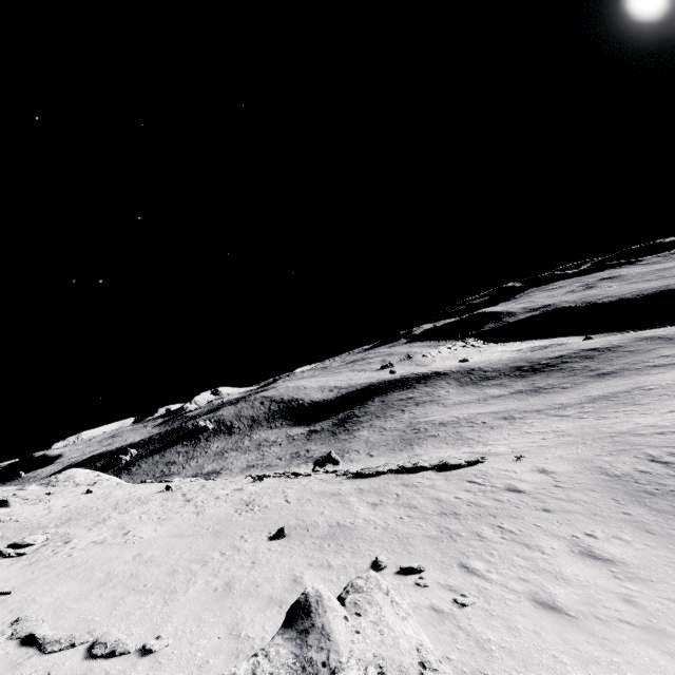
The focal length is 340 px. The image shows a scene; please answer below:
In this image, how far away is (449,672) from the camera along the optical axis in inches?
161

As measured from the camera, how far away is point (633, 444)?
19.3m

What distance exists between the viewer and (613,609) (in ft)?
25.5

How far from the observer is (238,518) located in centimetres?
1628

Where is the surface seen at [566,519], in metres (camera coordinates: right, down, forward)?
(8.36, 6.63, 12.30)

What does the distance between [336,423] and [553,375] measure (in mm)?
43940

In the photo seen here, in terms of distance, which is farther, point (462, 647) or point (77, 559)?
point (77, 559)

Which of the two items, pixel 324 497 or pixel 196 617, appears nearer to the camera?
pixel 196 617

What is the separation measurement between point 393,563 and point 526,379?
6289cm

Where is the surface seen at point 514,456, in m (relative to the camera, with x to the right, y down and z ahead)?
(11.28, 7.58, 21.55)

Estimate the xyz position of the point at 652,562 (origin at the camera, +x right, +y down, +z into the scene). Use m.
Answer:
(8.81, 6.30, 9.45)

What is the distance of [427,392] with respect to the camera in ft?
241

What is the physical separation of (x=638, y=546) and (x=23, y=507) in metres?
33.1

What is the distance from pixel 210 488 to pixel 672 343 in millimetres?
73717

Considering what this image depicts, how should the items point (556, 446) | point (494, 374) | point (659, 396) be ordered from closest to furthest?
point (556, 446), point (659, 396), point (494, 374)

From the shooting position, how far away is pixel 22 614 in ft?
28.7

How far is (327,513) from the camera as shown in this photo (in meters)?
15.6

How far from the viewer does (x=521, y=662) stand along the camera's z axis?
6359mm

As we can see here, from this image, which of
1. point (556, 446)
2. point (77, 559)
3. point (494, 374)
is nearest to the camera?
point (77, 559)

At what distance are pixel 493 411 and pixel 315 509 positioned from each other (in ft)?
124

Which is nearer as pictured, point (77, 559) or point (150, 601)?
point (150, 601)

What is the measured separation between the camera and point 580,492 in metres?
14.3

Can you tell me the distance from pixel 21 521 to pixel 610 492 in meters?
29.4
